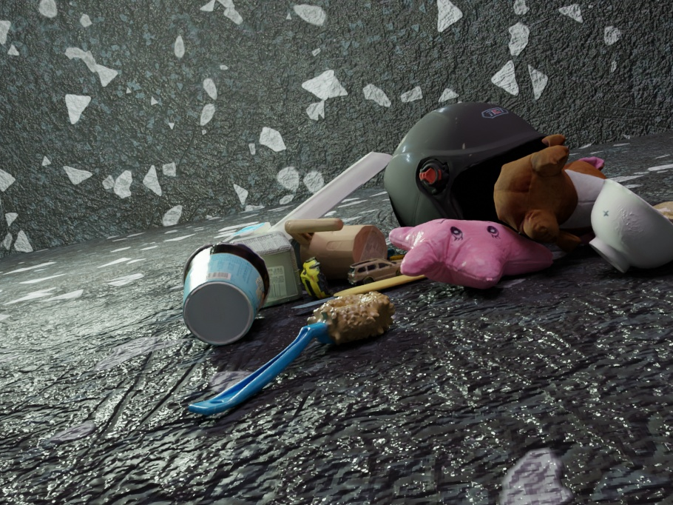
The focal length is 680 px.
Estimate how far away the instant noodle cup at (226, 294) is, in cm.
81.1
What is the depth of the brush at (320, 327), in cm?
63.7
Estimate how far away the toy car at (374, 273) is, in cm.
93.6
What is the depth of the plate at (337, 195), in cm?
112.0
